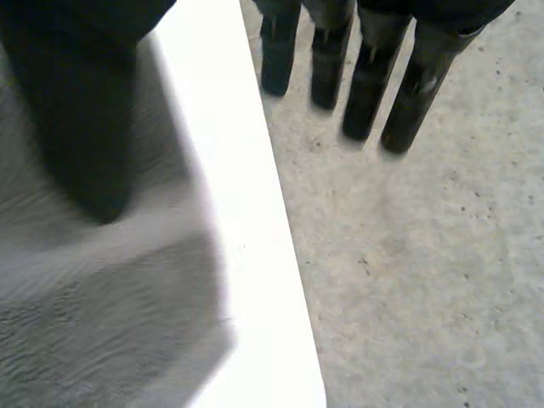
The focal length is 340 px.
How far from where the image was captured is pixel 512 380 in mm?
470

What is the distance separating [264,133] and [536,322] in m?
0.474

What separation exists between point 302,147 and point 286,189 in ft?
0.246

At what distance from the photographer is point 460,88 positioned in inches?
18.73

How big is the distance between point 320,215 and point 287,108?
0.187 metres

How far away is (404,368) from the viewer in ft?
1.697

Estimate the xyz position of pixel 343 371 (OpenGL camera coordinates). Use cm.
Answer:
(12.3, -28.0, -54.8)

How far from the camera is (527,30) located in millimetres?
447

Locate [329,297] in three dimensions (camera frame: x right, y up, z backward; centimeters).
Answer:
(9.9, -15.8, -55.1)

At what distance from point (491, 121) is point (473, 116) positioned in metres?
0.025

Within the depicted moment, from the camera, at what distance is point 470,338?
1.591ft

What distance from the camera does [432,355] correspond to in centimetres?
50.3

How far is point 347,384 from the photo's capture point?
547mm

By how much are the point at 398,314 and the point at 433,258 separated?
0.101m

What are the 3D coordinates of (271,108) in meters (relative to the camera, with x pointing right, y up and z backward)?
(0.004, 0.158, -0.569)

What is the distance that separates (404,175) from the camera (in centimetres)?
50.6

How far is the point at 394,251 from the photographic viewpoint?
1.688 ft

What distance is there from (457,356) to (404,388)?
0.097 metres
